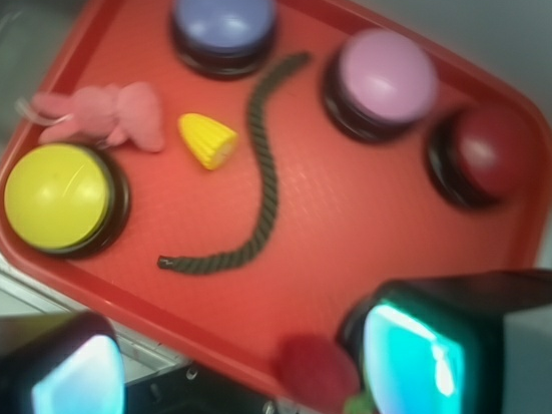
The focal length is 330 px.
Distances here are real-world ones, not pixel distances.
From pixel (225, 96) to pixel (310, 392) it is 0.22 m.
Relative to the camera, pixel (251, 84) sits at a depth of 0.26 m.
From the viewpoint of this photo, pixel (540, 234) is 0.27 m away.
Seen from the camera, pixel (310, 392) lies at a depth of 0.21 m.
